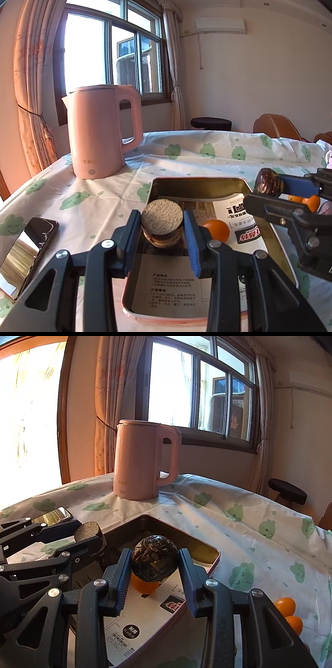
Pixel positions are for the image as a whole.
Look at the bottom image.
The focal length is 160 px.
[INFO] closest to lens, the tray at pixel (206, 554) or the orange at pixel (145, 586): the orange
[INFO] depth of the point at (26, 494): 31.6 inches
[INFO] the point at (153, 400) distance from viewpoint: 42.9 inches
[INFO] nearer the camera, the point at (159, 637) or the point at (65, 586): the point at (65, 586)
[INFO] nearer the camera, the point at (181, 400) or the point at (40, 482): the point at (40, 482)
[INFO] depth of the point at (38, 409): 25.1 inches
